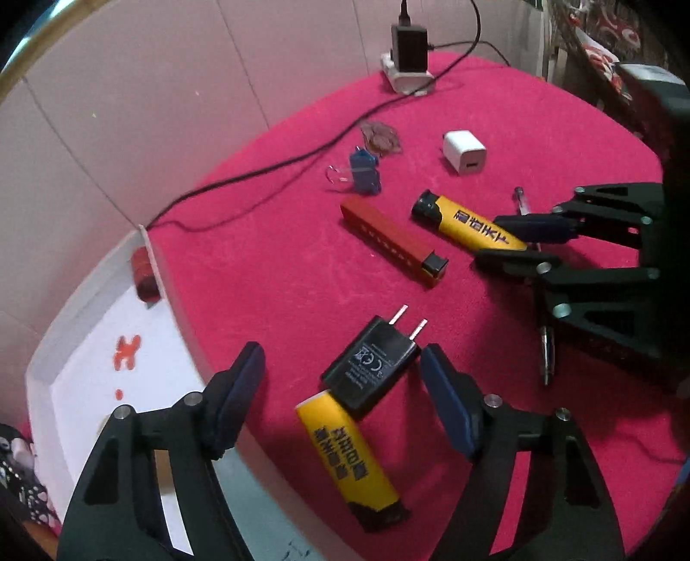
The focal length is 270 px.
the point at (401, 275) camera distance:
155 mm
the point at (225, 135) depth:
244 mm
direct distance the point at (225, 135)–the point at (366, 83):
215 mm
